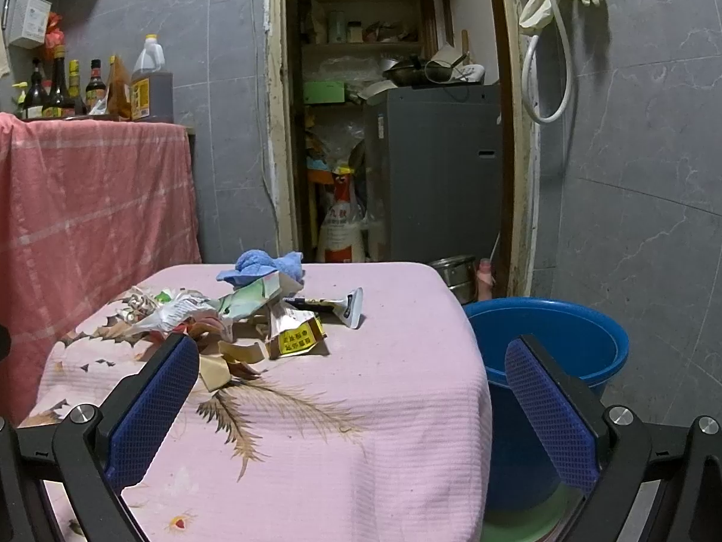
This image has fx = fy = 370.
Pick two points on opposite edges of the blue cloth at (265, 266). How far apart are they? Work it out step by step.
Physical size: about 9.4 cm
Opposite edges: (231, 269), (301, 264)
Size in pixels = sqrt((301 - 231)^2 + (269 - 264)^2) = 70 px
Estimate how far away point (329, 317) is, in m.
0.401
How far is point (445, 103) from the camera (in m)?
1.311
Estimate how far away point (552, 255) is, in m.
1.048
